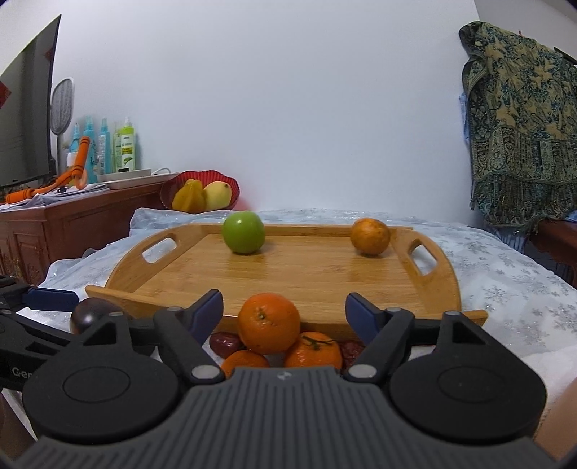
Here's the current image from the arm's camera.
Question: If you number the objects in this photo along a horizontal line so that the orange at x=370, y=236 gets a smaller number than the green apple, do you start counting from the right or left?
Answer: right

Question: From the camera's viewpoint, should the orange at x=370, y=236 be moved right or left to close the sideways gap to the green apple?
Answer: left

